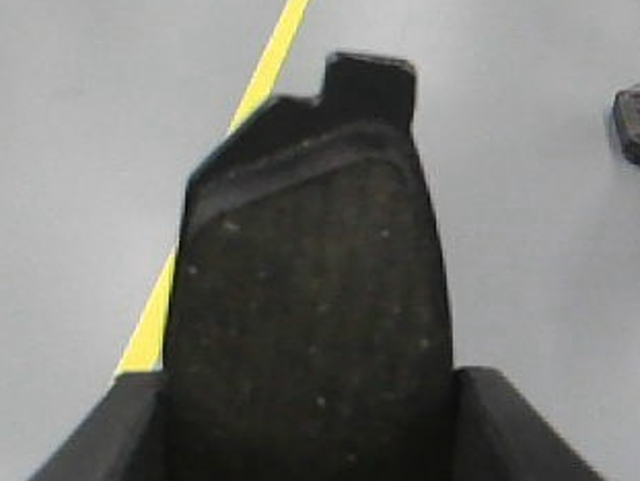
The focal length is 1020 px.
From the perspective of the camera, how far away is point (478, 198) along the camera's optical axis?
208.6 cm

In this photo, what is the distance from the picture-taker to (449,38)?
2724 mm

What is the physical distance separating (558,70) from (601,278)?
2.888 feet

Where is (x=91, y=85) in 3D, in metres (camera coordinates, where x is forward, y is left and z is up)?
(2.359, 0.535, 0.364)

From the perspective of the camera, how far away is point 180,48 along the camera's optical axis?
2543mm

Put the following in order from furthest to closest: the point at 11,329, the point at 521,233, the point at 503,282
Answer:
the point at 521,233 → the point at 503,282 → the point at 11,329

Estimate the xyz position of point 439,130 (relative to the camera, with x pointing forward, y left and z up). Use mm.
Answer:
(2303, -271, 251)

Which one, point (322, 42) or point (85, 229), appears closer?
point (85, 229)

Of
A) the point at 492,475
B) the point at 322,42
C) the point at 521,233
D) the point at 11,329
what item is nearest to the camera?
the point at 492,475

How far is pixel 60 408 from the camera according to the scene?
4.980 ft

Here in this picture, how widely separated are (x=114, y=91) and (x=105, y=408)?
2294 mm

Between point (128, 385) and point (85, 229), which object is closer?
point (128, 385)

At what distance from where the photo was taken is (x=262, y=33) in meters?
2.655

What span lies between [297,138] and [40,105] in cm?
224.6

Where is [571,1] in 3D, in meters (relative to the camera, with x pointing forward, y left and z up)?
(2.998, -0.744, 0.712)

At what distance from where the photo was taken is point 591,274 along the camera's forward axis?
6.234 feet

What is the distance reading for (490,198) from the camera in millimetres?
2089

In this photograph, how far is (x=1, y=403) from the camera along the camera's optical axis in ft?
4.977

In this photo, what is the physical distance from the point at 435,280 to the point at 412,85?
0.088ft

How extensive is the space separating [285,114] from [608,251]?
192.2 cm

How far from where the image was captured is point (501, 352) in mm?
1698

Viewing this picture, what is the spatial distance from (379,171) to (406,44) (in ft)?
8.538

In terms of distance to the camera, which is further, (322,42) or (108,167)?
(322,42)
